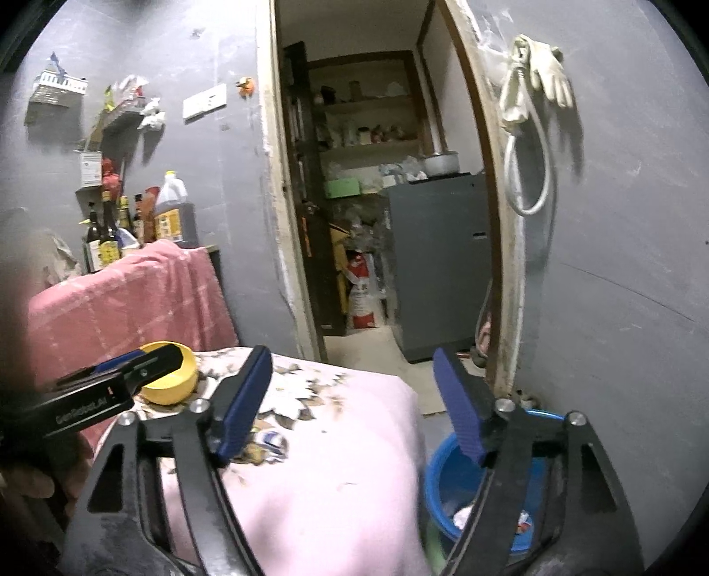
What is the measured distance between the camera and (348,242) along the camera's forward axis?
174.5 cm

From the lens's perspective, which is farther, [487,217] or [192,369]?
[487,217]

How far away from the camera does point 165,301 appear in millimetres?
507

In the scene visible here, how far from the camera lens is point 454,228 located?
3.653 ft

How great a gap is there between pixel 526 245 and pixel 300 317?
767 mm

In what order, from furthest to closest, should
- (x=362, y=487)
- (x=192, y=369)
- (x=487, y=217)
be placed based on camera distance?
(x=487, y=217) → (x=192, y=369) → (x=362, y=487)

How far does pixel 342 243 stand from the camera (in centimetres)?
171.7

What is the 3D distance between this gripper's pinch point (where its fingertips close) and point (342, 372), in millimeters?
354

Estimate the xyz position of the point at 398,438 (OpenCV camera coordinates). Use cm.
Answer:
(6.4, 20.6, 31.1)

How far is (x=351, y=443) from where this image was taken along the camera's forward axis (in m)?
0.30

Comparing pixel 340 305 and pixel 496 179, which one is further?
pixel 340 305

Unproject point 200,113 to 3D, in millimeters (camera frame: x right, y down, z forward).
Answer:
(-501, -564, 685)

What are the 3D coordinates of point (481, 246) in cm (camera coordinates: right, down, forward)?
(59.8, -16.0, 112.7)

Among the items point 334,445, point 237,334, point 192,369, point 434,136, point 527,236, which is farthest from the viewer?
point 434,136

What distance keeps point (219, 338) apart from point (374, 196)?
1.53 meters

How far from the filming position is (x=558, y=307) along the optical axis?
0.67 metres

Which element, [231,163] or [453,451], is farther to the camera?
[231,163]

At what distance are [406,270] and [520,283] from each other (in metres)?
0.51

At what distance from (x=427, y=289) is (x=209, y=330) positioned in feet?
2.94

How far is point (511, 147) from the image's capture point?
559 millimetres

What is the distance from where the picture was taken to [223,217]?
2.543ft

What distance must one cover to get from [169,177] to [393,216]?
85.2 centimetres

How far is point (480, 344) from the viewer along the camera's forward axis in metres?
1.16

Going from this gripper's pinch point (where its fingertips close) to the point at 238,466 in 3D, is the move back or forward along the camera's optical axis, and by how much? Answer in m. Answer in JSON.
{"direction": "forward", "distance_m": 0.139}

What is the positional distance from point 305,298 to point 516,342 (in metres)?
0.76

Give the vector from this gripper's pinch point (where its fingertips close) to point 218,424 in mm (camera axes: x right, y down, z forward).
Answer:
(-44, 10, -57)

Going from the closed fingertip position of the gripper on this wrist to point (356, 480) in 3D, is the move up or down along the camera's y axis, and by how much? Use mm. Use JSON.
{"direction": "down", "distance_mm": 188}
